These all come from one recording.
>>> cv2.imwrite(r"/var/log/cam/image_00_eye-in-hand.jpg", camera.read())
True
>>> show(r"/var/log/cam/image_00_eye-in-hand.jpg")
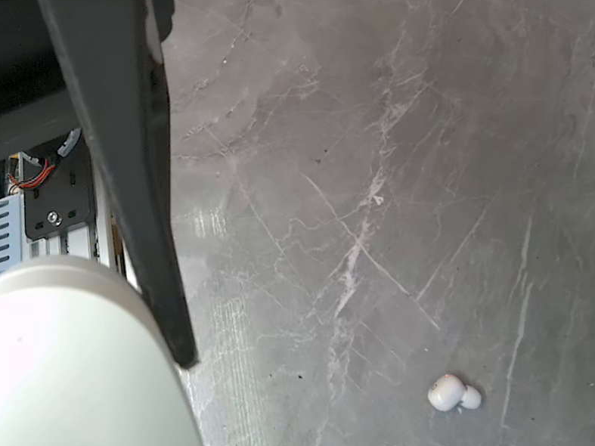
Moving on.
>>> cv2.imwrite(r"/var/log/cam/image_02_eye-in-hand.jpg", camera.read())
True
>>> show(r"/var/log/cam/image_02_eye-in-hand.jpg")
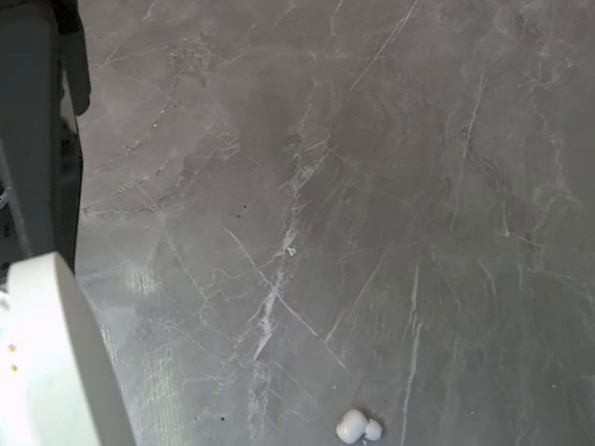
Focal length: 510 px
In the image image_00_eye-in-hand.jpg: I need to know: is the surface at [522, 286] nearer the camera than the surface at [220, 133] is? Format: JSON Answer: {"estimate": true}
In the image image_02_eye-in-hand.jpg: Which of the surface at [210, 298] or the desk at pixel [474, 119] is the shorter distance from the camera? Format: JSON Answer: {"estimate": "surface at [210, 298]"}
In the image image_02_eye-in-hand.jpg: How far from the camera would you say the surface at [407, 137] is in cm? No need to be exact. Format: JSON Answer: {"estimate_cm": 46}
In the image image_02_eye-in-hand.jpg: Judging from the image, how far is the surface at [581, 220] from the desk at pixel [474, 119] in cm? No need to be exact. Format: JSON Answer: {"estimate_cm": 10}
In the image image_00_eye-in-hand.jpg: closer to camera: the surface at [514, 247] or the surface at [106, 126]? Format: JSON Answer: {"estimate": "surface at [106, 126]"}
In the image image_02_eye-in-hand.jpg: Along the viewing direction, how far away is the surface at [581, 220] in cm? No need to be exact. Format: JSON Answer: {"estimate_cm": 43}
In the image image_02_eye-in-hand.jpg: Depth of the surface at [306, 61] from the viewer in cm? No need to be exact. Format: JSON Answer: {"estimate_cm": 50}
